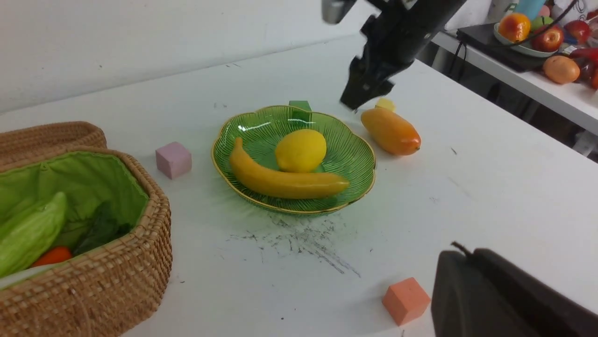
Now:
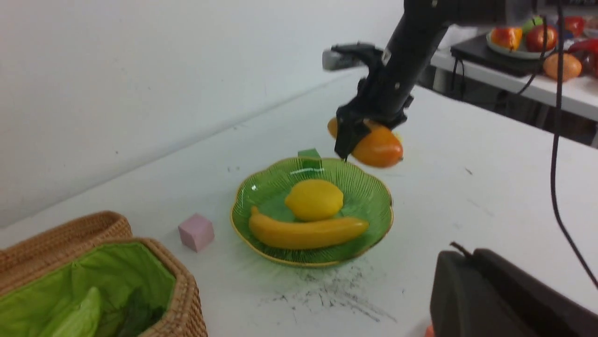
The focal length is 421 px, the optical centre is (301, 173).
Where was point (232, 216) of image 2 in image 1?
[213, 150]
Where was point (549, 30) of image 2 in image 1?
[556, 31]
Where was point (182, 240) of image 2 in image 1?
[158, 165]
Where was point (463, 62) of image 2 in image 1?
[467, 47]
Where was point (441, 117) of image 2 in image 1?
[436, 95]
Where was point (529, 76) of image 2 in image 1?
[527, 73]
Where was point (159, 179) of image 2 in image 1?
[142, 102]
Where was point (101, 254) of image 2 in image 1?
[73, 161]
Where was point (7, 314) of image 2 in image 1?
out of view
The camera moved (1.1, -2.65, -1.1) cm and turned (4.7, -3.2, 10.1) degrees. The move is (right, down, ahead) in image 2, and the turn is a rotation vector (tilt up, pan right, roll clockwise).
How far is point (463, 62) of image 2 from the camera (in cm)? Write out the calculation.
In image 1: (467, 47)
Lens distortion: small
Corrected for the turn = (467, 47) rotated by (-4.7, 3.2, -10.1) degrees = (468, 52)
Disparity in y = 52 - 62 = -10 px
Pixels from centre = 52 - 173 = -121 px
Depth = (focal length * move down - pixels from centre * move ahead) / disparity = (421 * (-2.65) - (-121) * (-1.1)) / (-10) = (-1115.65 - 133.1) / (-10) = -1248.75 / (-10) = 124.9 cm
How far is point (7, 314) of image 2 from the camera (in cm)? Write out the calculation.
In image 1: out of view, so can't triangulate
Depth by eye ≈ 42.0 cm
